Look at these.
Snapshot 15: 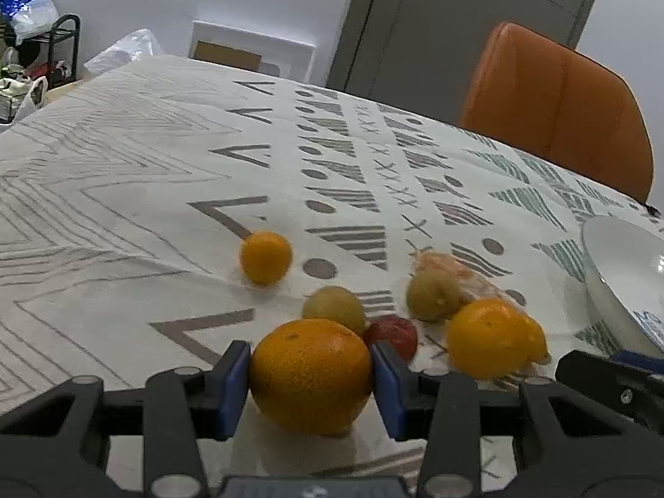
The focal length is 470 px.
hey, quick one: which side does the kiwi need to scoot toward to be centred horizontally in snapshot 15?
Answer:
left
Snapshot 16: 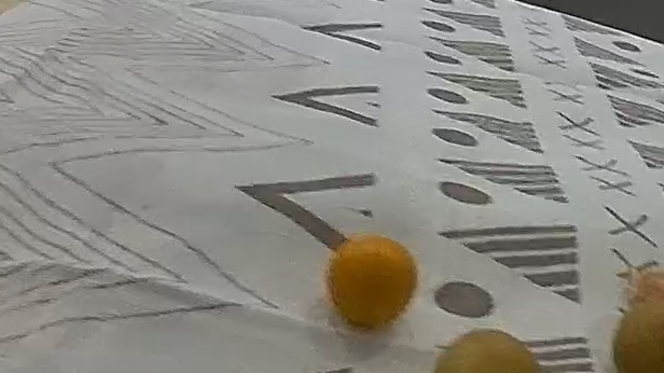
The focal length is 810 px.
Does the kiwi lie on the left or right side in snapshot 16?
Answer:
right
